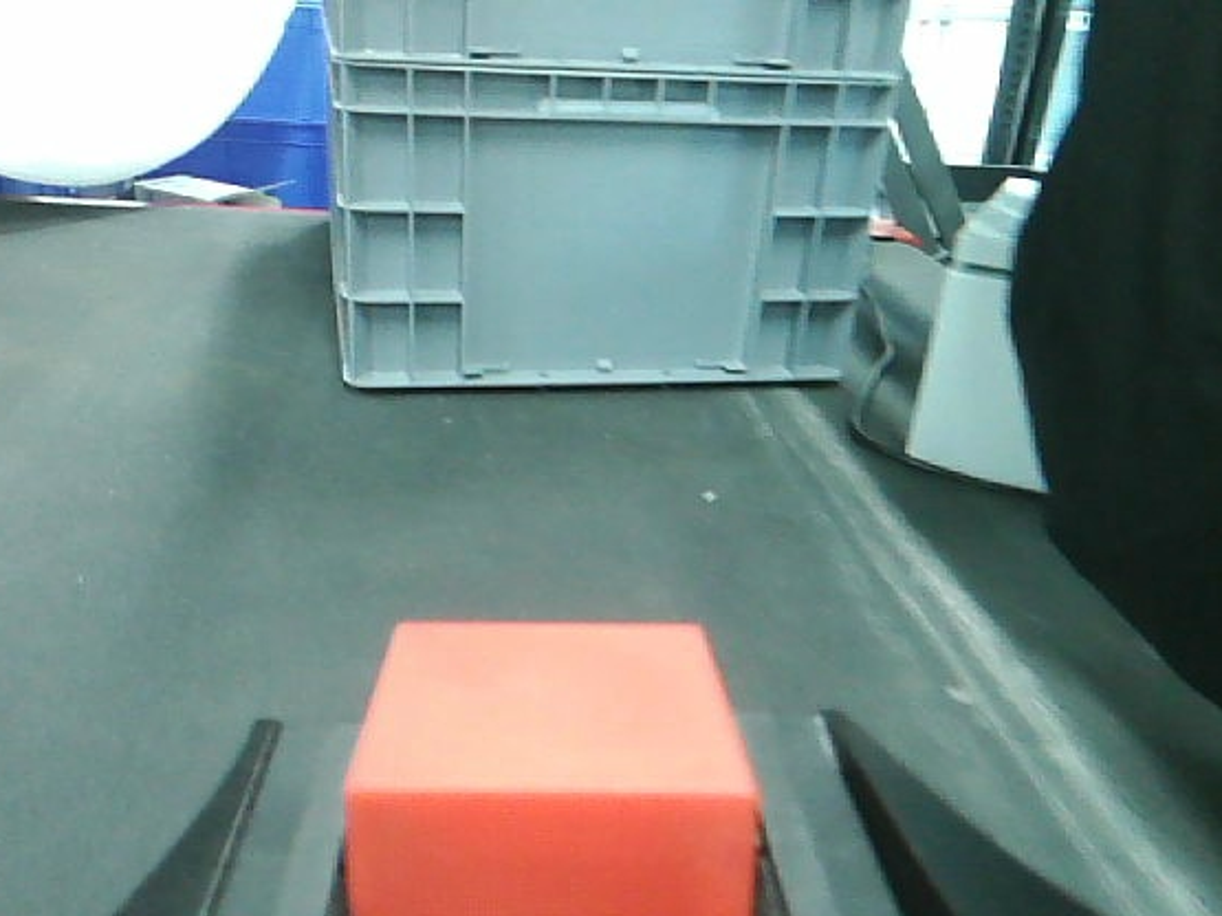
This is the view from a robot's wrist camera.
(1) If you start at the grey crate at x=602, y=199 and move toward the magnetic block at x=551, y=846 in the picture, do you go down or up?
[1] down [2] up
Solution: [1] down
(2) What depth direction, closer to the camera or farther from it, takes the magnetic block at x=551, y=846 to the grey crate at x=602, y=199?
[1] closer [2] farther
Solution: [2] farther
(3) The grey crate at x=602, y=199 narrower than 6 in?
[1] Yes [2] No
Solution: [2] No
